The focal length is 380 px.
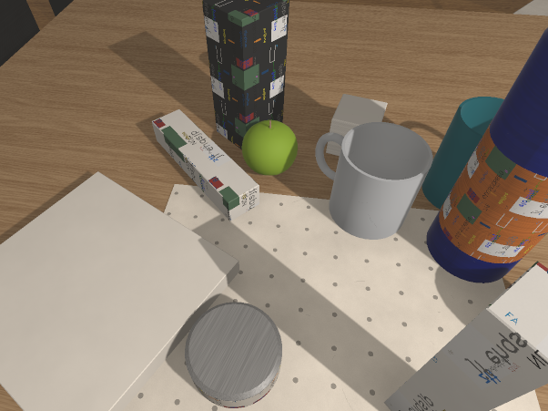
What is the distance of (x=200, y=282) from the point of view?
1.234 feet

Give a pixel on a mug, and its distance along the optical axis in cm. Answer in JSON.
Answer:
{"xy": [367, 194], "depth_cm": 39.1}

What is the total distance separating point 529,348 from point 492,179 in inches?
7.26

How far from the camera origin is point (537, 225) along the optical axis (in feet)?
1.102

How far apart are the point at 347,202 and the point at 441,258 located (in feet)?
0.377

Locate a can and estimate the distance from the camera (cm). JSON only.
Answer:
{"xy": [234, 354], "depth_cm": 32.2}

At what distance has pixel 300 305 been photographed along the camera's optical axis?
0.390 metres

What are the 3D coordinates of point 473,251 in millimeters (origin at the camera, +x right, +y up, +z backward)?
(191, -44, -381)

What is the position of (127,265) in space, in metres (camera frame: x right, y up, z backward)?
(-0.152, -0.062, -0.385)

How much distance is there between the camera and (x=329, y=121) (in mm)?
580

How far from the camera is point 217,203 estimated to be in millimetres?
460

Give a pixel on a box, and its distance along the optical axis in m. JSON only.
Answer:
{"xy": [247, 56], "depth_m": 0.423}

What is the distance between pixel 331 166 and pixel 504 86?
0.349 metres

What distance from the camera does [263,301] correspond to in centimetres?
39.2

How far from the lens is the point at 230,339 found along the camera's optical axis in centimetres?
33.1

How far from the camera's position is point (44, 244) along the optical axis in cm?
39.8

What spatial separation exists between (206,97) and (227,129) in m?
0.112
